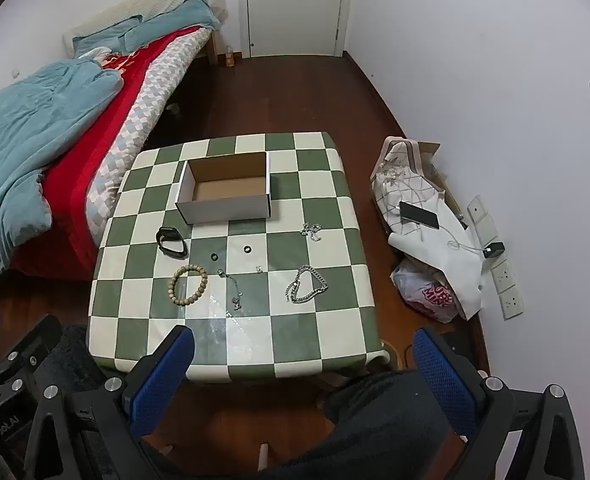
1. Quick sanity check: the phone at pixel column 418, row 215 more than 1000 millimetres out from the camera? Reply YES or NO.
NO
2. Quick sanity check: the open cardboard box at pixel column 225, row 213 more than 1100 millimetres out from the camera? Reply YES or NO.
NO
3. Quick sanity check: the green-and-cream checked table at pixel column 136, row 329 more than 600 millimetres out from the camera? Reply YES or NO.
NO
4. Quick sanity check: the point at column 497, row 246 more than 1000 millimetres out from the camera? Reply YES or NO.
NO
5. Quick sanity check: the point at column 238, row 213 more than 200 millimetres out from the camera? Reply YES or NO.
YES
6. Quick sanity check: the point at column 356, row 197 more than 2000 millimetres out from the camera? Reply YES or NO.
NO
